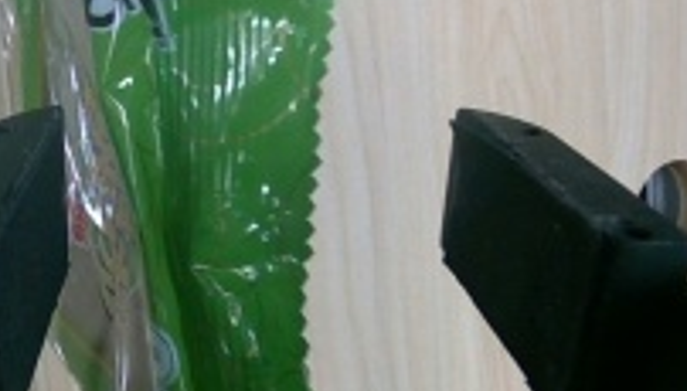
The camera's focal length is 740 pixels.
> Is it the case that the spot at pixel (542, 226) lies farther from the camera than the spot at pixel (324, 297)? (Y/N)
N.
> Please compare the spot at pixel (294, 341) and the spot at pixel (358, 283) and say which is nearer to the camera. Tell me briefly.
The spot at pixel (294, 341) is closer to the camera.
> Measure the spot at pixel (382, 127) to the spot at pixel (260, 79), straight line. Give it in cm. No need to be exact. Tell me briefly.
Best guess: 19 cm.
> Please determine how far apart the spot at pixel (358, 283) and the spot at pixel (294, 341) are. Give it in cm. No need to be exact. Tell me briefly.
About 19 cm, straight-line.
> Depth estimate for the spot at pixel (260, 79), please. Give it in cm. No need to be exact. Tell me briefly.
9 cm.
